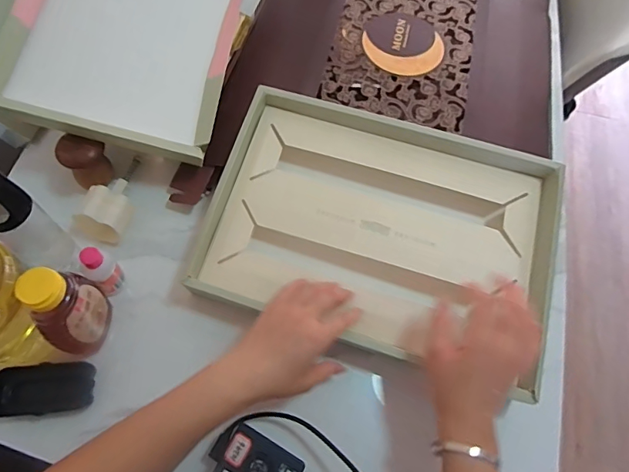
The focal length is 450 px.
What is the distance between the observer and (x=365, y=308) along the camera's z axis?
1.761 ft

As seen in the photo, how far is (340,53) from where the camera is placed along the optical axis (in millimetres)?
696

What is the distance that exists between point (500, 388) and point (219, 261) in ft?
1.06

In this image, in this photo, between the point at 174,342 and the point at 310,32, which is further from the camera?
the point at 310,32

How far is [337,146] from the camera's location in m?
0.63

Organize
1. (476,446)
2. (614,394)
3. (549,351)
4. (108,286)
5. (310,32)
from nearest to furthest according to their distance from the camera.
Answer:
(476,446)
(108,286)
(549,351)
(310,32)
(614,394)

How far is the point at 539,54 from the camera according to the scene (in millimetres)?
778

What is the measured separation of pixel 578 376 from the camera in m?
1.35

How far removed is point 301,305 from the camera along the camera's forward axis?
469 mm

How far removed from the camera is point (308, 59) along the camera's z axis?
2.255ft

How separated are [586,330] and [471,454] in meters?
1.17

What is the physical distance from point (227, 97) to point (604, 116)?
5.227ft

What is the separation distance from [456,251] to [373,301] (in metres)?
0.12

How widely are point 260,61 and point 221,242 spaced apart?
12.34 inches

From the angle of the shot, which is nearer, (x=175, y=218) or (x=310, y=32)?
(x=175, y=218)

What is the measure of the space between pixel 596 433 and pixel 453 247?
1054mm

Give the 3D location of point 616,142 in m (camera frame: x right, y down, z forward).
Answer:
(1.043, -0.334, 1.689)

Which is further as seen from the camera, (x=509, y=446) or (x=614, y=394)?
(x=614, y=394)

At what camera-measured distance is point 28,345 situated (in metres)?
0.49

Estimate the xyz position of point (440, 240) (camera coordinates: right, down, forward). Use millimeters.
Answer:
(148, 4, 561)

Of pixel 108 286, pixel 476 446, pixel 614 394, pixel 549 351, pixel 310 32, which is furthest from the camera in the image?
pixel 614 394

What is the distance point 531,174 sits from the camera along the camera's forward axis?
0.60 meters

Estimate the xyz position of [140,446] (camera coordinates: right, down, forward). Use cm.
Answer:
(-15.6, 18.7, 39.0)
